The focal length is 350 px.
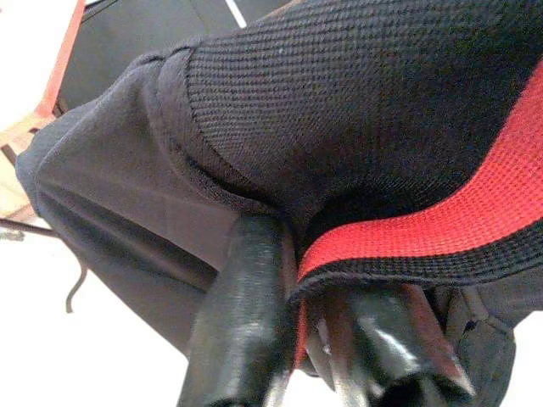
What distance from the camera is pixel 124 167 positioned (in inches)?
3.80

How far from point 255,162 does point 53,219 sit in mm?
115

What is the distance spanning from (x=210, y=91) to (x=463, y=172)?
0.047 m

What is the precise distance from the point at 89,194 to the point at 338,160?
3.53 inches

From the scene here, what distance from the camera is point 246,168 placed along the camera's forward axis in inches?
2.80

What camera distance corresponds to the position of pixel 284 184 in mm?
75

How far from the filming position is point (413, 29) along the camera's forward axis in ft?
0.166

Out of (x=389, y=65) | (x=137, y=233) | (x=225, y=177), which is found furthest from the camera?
(x=137, y=233)

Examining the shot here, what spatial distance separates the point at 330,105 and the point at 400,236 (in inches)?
1.01

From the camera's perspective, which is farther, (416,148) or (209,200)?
(209,200)

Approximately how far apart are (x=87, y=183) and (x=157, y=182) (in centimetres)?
3.4

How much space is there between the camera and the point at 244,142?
0.066 m

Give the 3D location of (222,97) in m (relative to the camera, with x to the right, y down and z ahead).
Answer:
(-0.009, -0.019, 0.062)

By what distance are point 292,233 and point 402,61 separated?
0.143ft

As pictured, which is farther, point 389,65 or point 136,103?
point 136,103

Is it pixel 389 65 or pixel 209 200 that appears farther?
pixel 209 200

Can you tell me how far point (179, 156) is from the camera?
0.073 meters

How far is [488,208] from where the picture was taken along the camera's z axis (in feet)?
0.183

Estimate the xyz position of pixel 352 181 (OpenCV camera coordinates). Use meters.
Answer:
(0.016, -0.004, 0.072)

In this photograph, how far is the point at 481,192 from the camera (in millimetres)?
57

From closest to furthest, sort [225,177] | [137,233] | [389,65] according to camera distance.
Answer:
[389,65]
[225,177]
[137,233]

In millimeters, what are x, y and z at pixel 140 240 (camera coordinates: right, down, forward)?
(-54, 15, 138)

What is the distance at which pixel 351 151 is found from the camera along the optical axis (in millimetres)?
65
